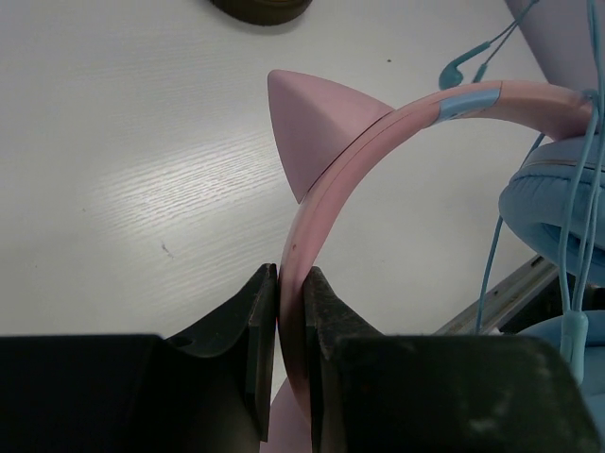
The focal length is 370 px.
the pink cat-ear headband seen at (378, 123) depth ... 12.6 cm.
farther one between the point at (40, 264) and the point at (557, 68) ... The point at (557, 68).
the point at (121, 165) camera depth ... 30.1 cm.
